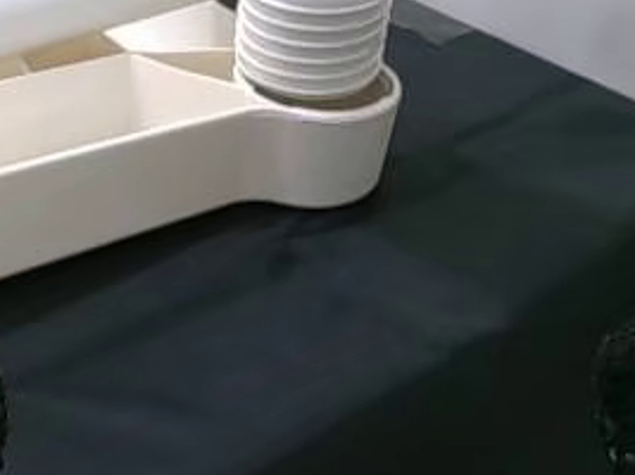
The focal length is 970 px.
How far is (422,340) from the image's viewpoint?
268 millimetres

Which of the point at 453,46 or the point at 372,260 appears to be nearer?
the point at 372,260

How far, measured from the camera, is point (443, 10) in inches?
18.59

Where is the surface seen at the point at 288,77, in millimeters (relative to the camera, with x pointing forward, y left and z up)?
(293, 9, 48)

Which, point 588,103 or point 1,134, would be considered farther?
point 588,103

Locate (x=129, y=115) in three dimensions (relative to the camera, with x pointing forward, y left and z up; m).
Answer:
(0.305, 0.059, 0.039)

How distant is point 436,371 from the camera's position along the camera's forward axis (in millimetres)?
260

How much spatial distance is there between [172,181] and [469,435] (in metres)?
0.11

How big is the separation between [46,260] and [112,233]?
0.069ft

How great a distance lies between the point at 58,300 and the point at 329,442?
0.08 metres

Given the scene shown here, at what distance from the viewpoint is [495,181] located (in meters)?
0.35

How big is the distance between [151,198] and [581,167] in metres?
0.17

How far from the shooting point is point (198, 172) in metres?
0.28

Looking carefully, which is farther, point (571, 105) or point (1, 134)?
point (571, 105)

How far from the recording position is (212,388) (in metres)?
0.24

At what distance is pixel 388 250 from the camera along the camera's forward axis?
0.992 ft

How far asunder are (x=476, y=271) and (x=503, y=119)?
0.11 metres

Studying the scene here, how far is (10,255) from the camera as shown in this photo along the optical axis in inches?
9.90

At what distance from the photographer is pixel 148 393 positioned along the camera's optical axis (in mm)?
232

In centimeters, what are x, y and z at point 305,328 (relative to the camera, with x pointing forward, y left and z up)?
(26.4, 0.3, -2.5)

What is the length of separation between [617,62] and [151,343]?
259 millimetres
